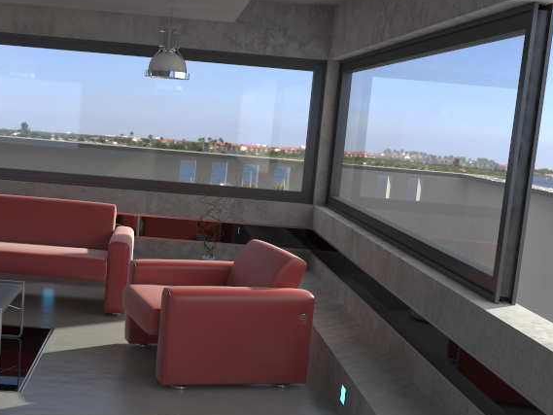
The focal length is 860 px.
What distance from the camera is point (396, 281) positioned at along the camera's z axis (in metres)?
5.85

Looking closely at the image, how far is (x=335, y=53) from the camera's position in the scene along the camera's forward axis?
28.2 feet

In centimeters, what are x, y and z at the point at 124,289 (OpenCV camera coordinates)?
(-111, 60, 625)

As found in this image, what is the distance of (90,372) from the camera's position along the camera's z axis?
5723mm

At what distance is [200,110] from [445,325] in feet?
15.8

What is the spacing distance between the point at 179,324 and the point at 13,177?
403cm

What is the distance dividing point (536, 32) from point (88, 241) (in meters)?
4.82

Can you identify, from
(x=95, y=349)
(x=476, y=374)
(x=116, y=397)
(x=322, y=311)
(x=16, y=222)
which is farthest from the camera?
(x=16, y=222)

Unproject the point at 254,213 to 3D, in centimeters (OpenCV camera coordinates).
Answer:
(-24, 6, 903)

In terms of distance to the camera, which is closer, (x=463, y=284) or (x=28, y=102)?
(x=463, y=284)

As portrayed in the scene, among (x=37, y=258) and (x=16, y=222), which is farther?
(x=16, y=222)

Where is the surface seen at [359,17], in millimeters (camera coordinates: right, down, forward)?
(711, -1661, 7701)

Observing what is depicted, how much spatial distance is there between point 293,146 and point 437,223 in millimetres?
3634

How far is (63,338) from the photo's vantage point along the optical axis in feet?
21.3

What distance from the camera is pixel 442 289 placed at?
4.92 metres

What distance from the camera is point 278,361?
5776 mm

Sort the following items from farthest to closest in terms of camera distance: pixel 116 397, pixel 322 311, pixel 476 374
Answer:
pixel 322 311, pixel 116 397, pixel 476 374

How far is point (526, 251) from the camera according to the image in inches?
376

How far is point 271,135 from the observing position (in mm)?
9117

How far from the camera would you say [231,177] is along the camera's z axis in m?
9.12

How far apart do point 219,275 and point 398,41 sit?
2226 mm

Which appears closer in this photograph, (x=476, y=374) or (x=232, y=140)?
(x=476, y=374)

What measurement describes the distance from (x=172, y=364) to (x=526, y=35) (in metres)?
2.86
